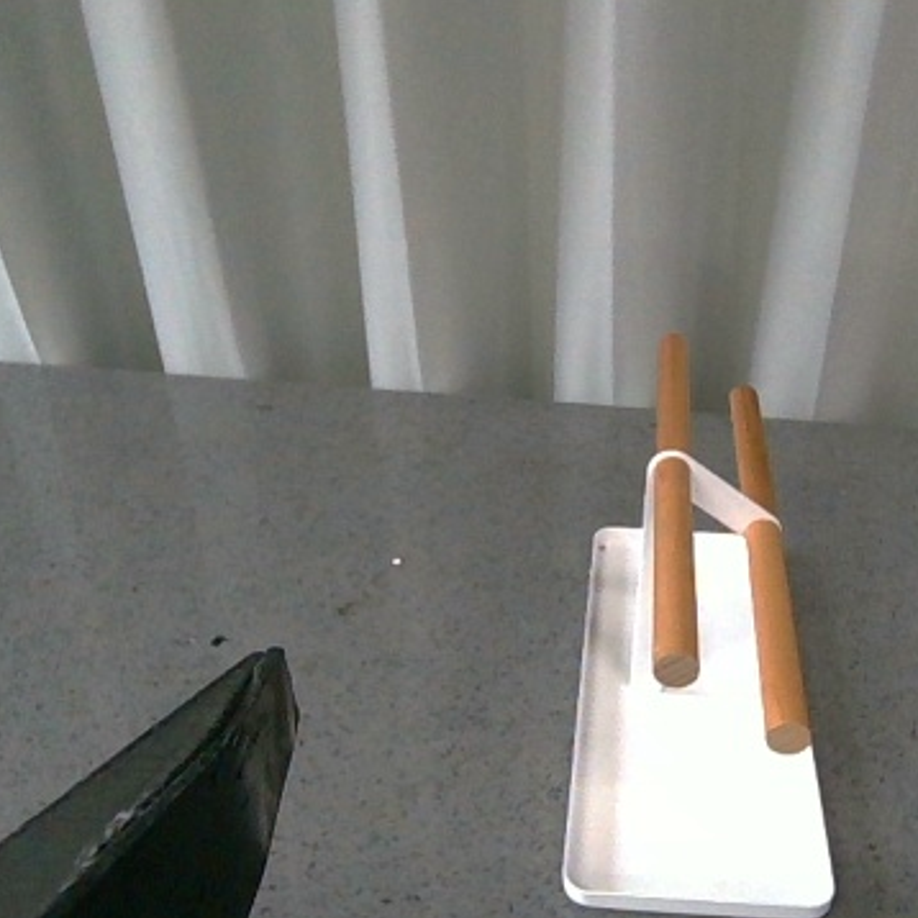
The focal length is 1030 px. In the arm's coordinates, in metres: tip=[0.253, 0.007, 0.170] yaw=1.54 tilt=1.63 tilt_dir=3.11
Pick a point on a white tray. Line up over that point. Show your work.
White tray: at (696, 814)
Going straight down, the gripper lands: below the image
Gap right in the image ≈ 0.037 m
Gap up in the image ≈ 0.236 m
Image right, in the arm's axes = (cos(yaw), sin(yaw)) = (cos(1.54), sin(1.54)) = (0.031, 1.000)
Image up, in the arm's axes = (-sin(yaw), cos(yaw)) = (-1.000, 0.031)
Move = gap right × image right + gap up × image up = 0.037 × (0.031, 1.000) + 0.236 × (-1.000, 0.031) = (-0.235, 0.044) m
Goal = tip + move = (0.253, 0.007) + (-0.235, 0.044) = (0.018, 0.051) m
Distance to move = √((-0.235)² + 0.044²) = 0.239 m
Lined up to begin with (within 0.02 m)? 0.239 ≥ 0.02, so no
